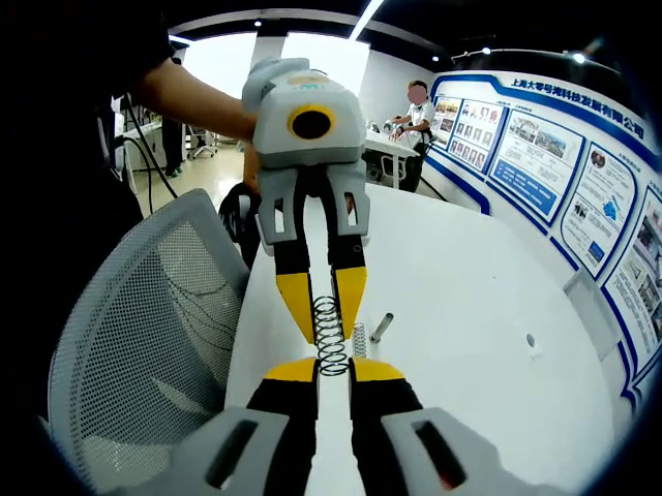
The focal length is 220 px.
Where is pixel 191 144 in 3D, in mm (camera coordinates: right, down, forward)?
(-2623, -2036, 2980)

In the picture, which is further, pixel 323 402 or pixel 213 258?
pixel 213 258

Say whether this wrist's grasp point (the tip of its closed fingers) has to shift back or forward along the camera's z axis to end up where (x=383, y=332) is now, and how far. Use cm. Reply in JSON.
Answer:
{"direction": "forward", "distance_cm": 15.2}

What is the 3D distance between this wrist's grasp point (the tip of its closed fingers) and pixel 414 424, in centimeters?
8.3

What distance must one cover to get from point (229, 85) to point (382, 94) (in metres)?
3.123

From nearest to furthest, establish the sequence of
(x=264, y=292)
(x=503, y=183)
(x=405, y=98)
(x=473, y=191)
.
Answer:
(x=264, y=292), (x=503, y=183), (x=473, y=191), (x=405, y=98)

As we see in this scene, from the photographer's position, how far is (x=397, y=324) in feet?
1.057

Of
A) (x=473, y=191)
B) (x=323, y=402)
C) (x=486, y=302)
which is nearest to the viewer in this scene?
(x=323, y=402)

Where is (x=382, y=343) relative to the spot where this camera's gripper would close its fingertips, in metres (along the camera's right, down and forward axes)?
(0.064, 0.066, 0.166)

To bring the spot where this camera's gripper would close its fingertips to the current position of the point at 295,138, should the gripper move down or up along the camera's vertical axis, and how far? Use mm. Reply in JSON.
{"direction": "up", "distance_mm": 136}

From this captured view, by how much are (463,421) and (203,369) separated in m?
0.360

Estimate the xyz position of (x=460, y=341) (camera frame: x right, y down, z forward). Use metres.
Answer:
(0.218, 0.150, 0.312)

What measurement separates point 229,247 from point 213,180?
2632 millimetres

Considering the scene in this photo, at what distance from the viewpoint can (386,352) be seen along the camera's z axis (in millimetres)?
280

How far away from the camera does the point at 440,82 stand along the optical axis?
2.973m

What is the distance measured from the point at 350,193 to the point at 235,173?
3013mm

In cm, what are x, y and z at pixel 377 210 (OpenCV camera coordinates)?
(12.4, -13.2, 62.7)

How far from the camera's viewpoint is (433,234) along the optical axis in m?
0.589

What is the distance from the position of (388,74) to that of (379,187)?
4.200 m

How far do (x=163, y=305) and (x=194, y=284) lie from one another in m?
0.060

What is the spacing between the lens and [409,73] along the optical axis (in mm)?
3119

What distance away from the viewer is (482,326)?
346mm

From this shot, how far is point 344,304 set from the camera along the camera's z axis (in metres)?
0.139

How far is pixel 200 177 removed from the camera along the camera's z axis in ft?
7.753

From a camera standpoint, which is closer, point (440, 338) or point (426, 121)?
point (440, 338)

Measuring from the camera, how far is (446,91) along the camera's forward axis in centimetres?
285.1

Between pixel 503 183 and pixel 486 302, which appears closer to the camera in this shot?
pixel 486 302
